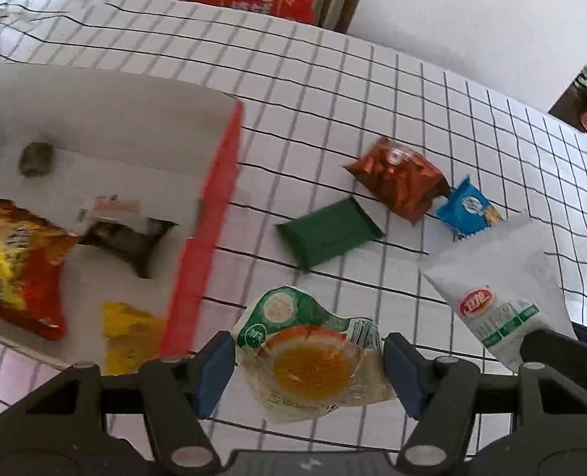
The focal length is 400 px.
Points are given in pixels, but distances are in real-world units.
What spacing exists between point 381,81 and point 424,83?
6.9 centimetres

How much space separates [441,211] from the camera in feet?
1.240

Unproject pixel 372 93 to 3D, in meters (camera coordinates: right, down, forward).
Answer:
(0.099, -0.184, 0.476)

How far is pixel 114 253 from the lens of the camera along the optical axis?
0.310 metres

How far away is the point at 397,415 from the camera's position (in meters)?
0.299

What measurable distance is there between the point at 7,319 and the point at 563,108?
271.1 centimetres

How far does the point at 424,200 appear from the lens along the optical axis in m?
0.361

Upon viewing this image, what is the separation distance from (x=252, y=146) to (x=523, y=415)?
372 mm

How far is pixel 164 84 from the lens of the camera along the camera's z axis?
0.283 metres

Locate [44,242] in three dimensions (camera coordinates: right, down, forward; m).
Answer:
(-0.186, 0.003, 0.256)

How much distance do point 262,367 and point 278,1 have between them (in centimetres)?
101.7

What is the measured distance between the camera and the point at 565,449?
0.167 ft

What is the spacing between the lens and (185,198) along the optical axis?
356 mm

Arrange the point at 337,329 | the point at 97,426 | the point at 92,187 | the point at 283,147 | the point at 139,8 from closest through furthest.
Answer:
the point at 97,426 → the point at 337,329 → the point at 92,187 → the point at 283,147 → the point at 139,8

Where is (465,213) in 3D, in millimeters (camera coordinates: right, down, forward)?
(169, -25, 368)

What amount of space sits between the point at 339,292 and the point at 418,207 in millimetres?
108

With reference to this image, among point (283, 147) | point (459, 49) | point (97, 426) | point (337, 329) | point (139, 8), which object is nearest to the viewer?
point (97, 426)

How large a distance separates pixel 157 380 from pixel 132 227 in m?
0.238

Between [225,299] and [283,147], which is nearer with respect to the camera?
[225,299]

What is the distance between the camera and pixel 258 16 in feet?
1.699

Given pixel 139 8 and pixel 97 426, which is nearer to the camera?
pixel 97 426

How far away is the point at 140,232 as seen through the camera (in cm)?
30.1

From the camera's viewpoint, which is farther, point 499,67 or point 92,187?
point 499,67
